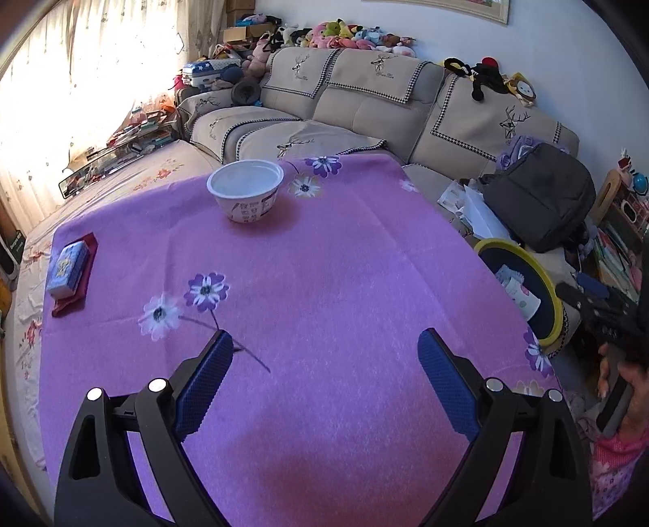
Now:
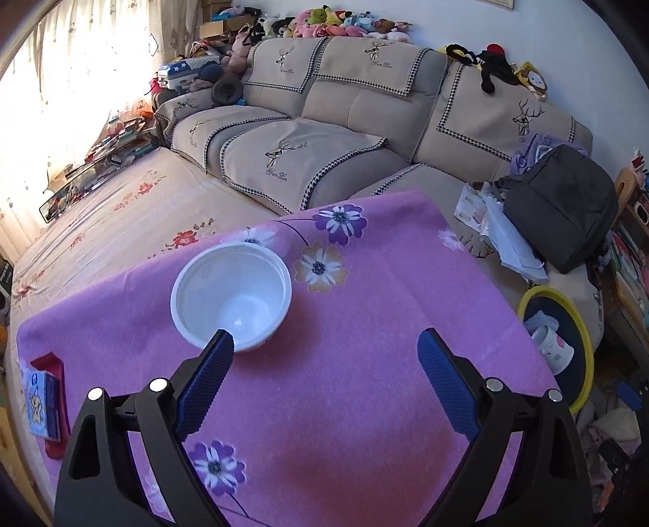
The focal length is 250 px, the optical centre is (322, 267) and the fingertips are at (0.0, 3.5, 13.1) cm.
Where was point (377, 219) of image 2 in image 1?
[349, 165]
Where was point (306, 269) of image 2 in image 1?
[296, 187]
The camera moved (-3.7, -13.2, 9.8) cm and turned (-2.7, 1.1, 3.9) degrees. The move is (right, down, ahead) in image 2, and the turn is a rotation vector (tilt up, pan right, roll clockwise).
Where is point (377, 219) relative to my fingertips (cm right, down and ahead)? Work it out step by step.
Same point in image 1: (349, 165)
Lens distortion: too large to triangulate
Estimated depth ≈ 27.6 cm
Right of the camera ≈ 6.2 cm
Down from the camera ≈ -5.4 cm
From the fingertips = (right, down, depth) − fingertips = (6.2, -5.4, 27.6) − (0.0, 3.5, 13.1) = (6.2, -8.9, 14.5) cm
Would closing now pinch that exact spot? no
